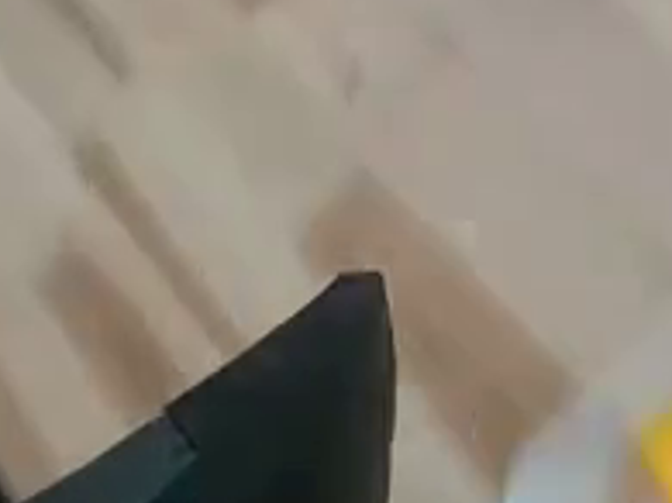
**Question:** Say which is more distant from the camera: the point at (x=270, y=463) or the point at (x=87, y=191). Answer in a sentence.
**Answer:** The point at (x=87, y=191) is the farther one.

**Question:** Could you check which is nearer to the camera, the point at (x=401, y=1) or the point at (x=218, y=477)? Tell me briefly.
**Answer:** Closer: the point at (x=218, y=477)

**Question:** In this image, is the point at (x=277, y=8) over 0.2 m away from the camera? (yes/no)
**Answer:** yes

